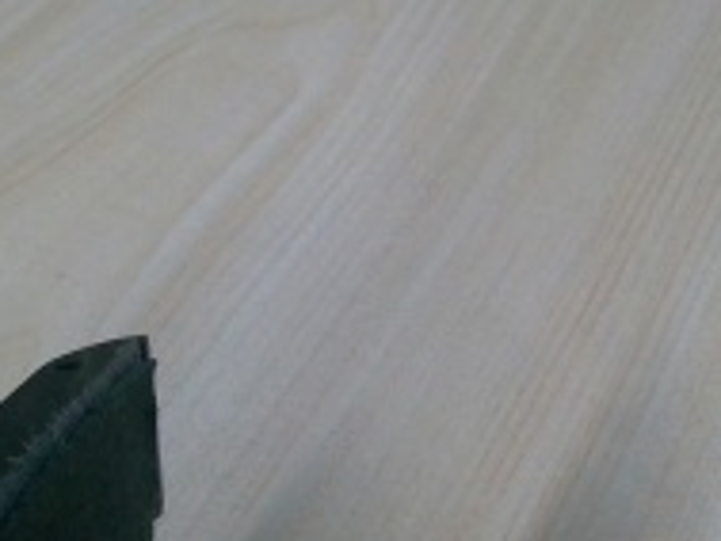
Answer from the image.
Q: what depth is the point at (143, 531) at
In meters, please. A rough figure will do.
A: 0.09
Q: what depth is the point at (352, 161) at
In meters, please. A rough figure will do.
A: 0.16
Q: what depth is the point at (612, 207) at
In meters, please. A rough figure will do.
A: 0.16
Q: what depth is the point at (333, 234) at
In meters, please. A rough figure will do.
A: 0.15
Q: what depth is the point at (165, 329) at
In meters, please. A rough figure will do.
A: 0.14
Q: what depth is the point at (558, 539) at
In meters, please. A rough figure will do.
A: 0.12
